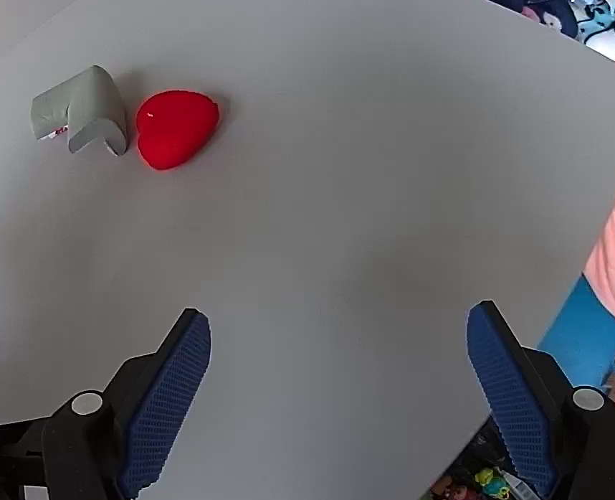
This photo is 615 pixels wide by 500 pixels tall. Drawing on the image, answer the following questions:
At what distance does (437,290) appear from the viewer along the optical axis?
0.567 ft

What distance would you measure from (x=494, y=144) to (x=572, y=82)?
0.253ft

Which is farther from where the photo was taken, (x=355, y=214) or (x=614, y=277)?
(x=614, y=277)

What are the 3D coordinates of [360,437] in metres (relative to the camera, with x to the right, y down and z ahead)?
(0.019, 0.070, 0.152)

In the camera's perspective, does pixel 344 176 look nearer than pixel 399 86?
Yes

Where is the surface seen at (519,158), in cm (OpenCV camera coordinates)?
(10.3, -4.3, 19.4)

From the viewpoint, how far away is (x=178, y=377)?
0.098 meters

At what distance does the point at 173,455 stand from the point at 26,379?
89 millimetres

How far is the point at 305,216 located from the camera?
198 mm

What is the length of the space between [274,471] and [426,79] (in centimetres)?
20.9

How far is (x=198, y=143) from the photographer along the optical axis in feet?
0.708

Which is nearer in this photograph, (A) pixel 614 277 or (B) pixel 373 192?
(B) pixel 373 192

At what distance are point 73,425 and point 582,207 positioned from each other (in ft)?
0.684

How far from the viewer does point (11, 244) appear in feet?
0.722

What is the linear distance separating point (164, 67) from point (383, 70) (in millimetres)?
148

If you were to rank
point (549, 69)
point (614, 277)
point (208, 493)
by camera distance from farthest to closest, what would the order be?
1. point (614, 277)
2. point (549, 69)
3. point (208, 493)

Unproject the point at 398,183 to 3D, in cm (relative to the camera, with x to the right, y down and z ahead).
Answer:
(4.2, -3.0, 19.8)

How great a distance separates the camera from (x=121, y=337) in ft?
0.605

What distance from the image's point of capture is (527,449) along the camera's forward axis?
73 mm

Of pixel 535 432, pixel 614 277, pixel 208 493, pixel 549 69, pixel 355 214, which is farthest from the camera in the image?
pixel 614 277

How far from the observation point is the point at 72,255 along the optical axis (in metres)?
0.209

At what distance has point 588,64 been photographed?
0.215m

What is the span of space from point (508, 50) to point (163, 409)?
0.259 m
